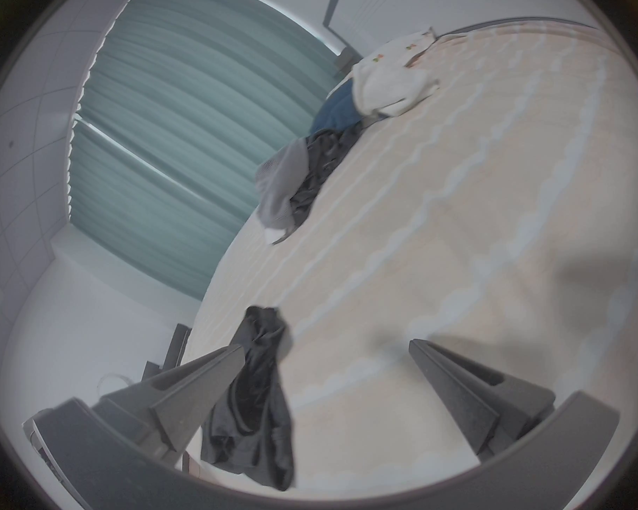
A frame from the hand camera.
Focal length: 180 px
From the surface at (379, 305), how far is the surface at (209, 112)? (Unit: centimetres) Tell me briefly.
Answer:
~177cm
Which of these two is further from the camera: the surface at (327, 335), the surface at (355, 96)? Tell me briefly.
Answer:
the surface at (355, 96)
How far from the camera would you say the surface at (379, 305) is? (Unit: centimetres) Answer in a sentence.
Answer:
The depth is 14cm.
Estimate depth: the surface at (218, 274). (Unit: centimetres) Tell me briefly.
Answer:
Depth: 118cm.
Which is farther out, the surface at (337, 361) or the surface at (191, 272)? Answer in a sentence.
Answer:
The surface at (191, 272) is the more distant one.
